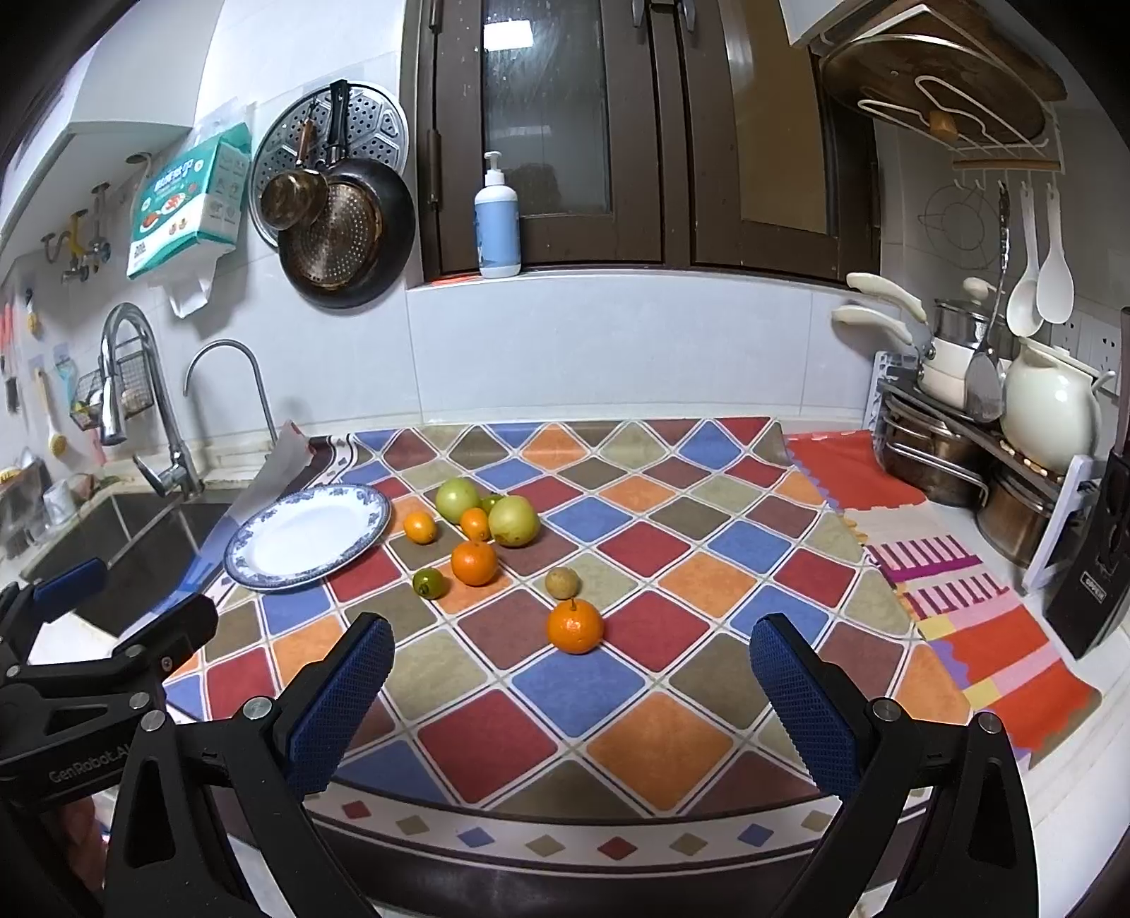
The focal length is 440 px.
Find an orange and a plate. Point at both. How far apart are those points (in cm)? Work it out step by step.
Orange: pixel (574, 626), depth ≈ 29.4 cm
Plate: pixel (316, 530), depth ≈ 45.2 cm
Gap in the image plane ≈ 30.8 cm
Depth gap = 45.2 − 29.4 = 15.8 cm
Straight-line distance = √(gap in the image plane² + depth gap²) = √(30.8² + 15.8²) = 34.6 cm
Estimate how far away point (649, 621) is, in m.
0.330
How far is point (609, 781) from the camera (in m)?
0.211
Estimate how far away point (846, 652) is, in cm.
27.4
